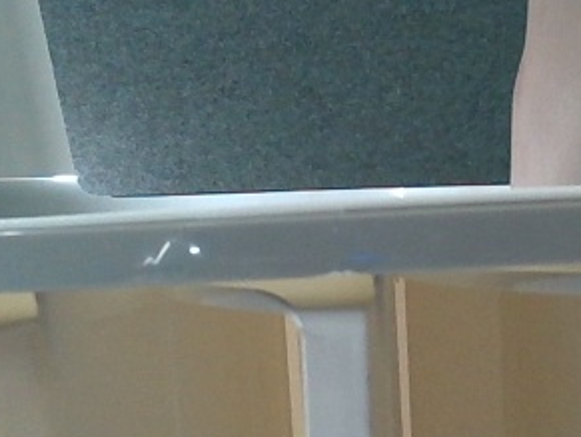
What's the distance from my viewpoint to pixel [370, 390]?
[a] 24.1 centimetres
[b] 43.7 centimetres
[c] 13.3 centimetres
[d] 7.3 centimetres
c

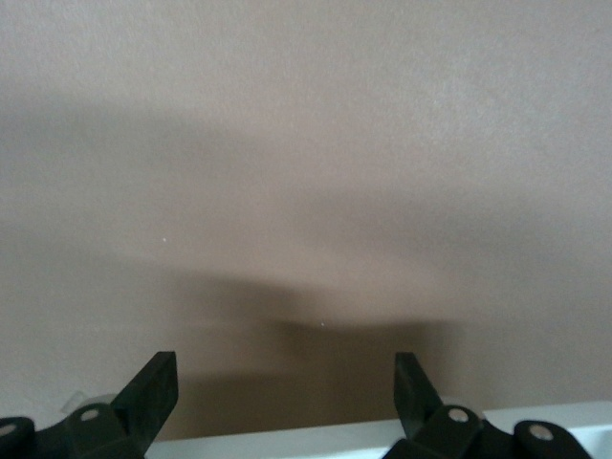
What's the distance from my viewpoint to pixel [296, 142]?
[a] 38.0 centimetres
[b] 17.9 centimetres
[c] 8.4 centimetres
b

